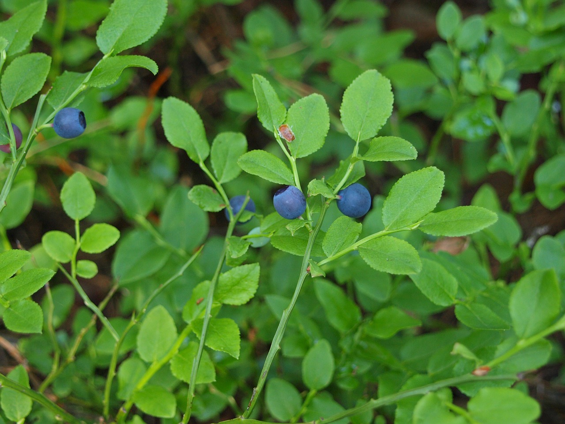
The thin green stem at (286, 314) has a depth from the camera of 18 cm.
From the lens, the green leaf at (457, 221) is about 18 cm away.
The blueberry at (354, 201) and the thin green stem at (286, 314) sit about 3 cm from each other.
The estimated depth of the blueberry at (354, 201) from the camera is 18 cm.
A straight line from the green leaf at (457, 221) to the point at (274, 231) would be 4 cm long.
